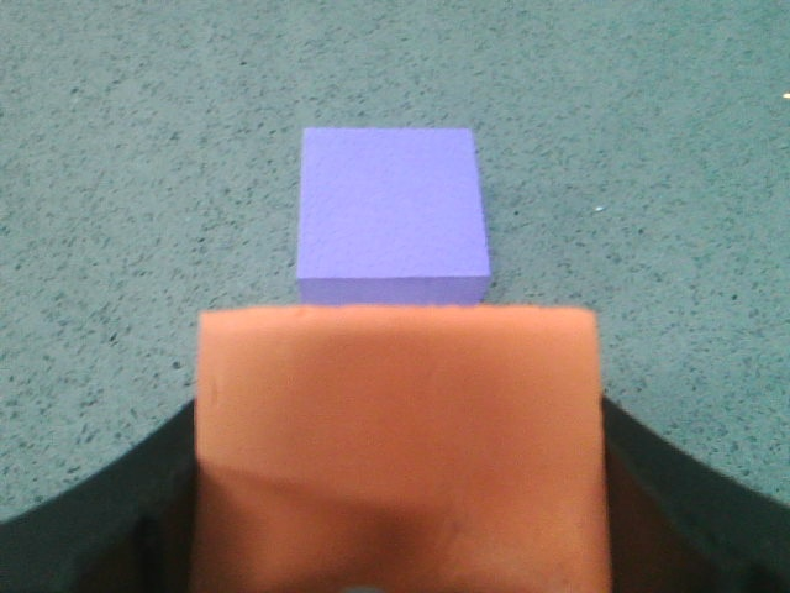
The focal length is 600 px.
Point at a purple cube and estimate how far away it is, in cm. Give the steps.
Location: (390, 213)
Endpoints: (300, 216), (483, 216)
Size in pixels = 483 - 300 = 183 px
True size ≈ 6.0 cm
Distance from the camera = focal length * true size / size in pixels = 600 * 6.0 / 183 = 19.7 cm
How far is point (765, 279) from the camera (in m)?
0.262
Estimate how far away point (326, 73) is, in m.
0.313
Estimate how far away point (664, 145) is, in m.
0.298
